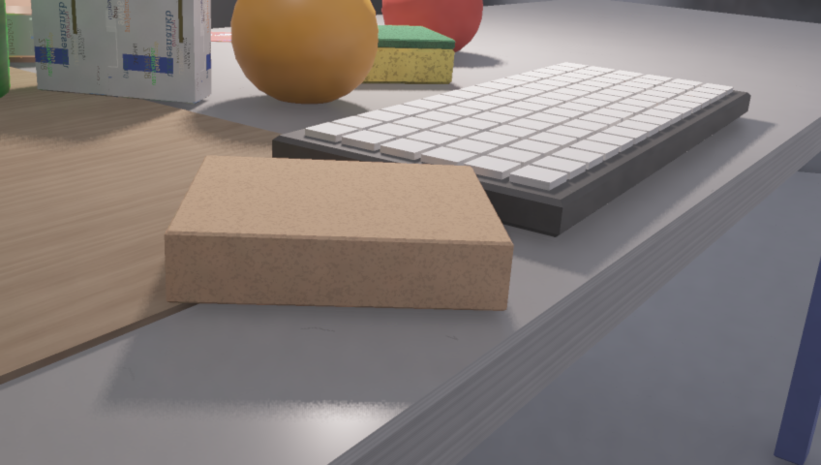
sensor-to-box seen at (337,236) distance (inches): 9
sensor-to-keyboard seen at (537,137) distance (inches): 15
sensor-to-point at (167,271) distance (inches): 9
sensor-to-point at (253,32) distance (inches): 18
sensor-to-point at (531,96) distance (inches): 19
